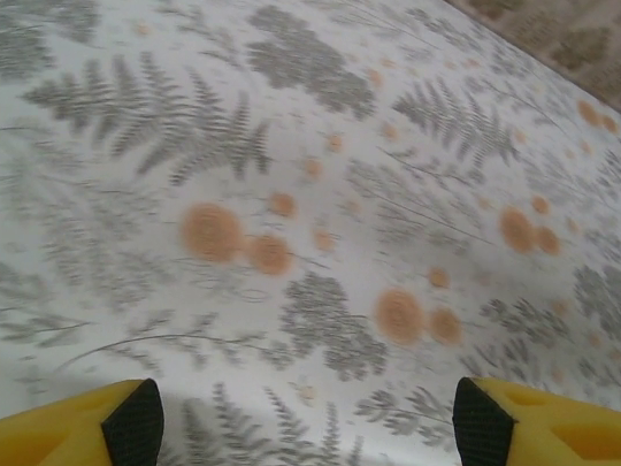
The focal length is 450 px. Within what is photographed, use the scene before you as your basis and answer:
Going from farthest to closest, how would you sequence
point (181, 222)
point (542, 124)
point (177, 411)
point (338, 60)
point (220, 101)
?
point (542, 124) → point (338, 60) → point (220, 101) → point (181, 222) → point (177, 411)

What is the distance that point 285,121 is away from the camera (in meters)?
0.35

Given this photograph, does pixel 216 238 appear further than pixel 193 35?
No

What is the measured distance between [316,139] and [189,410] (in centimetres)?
21.6

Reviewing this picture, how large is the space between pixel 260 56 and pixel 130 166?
0.487 feet

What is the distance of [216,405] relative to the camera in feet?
0.81

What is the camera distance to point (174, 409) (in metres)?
0.24

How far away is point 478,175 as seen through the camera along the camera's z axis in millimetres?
429

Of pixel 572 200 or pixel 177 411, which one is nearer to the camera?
pixel 177 411

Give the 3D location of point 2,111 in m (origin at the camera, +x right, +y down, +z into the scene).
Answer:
(-0.179, -0.071, 0.254)

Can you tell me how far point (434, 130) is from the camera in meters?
0.42

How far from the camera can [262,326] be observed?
0.910ft

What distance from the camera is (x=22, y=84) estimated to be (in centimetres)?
26.5

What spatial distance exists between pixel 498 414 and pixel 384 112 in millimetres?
356

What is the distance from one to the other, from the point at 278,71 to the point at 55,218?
0.20 m

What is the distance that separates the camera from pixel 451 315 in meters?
0.35

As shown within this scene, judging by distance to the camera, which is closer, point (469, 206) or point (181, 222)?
point (181, 222)

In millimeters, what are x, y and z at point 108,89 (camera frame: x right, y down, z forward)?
(-132, -94, 289)

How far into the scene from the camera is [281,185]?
1.058 feet

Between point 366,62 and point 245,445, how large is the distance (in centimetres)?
33.5

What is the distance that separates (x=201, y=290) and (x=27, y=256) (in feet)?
0.31

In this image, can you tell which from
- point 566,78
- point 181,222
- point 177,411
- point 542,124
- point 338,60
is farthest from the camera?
point 566,78

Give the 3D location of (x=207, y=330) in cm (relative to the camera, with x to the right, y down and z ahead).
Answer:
(-6.1, 5.7, 26.1)
